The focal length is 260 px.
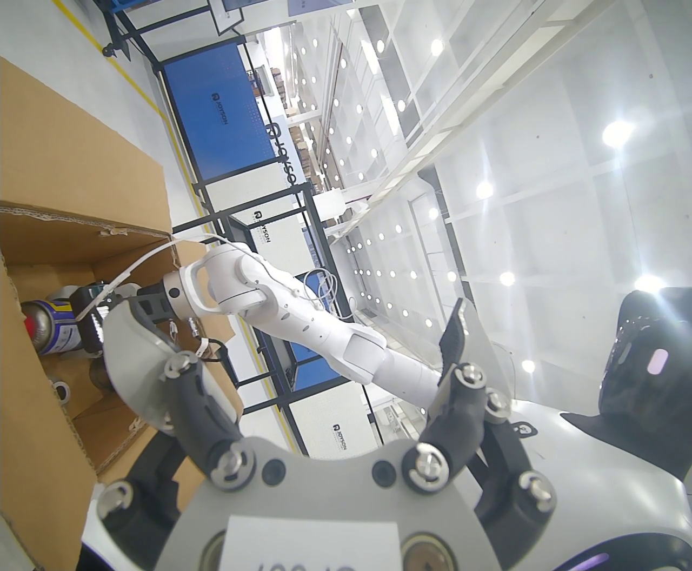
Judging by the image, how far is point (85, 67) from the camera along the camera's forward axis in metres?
1.526

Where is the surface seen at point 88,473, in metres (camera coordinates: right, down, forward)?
(-0.184, 0.140, 0.178)

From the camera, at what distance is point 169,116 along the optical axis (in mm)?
2933

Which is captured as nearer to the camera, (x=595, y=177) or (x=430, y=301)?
(x=595, y=177)

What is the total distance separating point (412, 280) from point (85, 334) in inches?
249.44

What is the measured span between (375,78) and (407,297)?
450.8 cm

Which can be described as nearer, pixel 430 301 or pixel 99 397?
pixel 99 397

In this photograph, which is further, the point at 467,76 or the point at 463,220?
the point at 463,220

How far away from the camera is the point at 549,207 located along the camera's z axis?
10.757 feet

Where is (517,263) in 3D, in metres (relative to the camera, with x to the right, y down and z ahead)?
(2.894, -0.417, 3.919)

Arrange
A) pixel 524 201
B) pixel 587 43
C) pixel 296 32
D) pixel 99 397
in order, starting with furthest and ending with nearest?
pixel 296 32
pixel 524 201
pixel 587 43
pixel 99 397

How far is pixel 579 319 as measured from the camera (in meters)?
3.271

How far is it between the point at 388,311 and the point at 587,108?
515.7 cm

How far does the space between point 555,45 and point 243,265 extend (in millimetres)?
4213

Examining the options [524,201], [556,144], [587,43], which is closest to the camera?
[587,43]

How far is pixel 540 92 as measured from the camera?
114.67 inches

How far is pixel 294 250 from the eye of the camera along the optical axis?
322.6 cm

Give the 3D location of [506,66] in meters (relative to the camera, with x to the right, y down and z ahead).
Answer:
(2.152, -2.734, 2.930)

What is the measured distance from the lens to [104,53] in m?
1.799

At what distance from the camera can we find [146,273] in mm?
447

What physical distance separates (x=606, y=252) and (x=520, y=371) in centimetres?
232.0

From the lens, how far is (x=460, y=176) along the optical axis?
4371mm

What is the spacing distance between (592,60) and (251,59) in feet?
12.533
